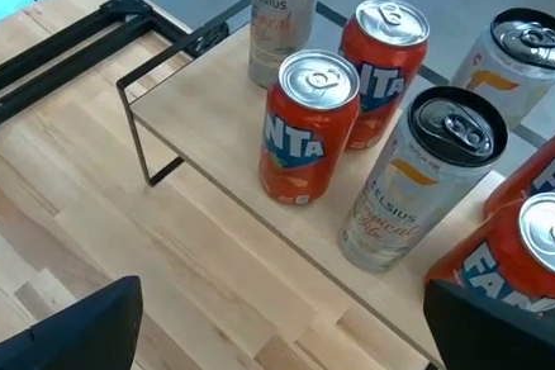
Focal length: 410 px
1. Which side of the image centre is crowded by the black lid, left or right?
right
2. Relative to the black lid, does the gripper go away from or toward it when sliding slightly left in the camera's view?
away from
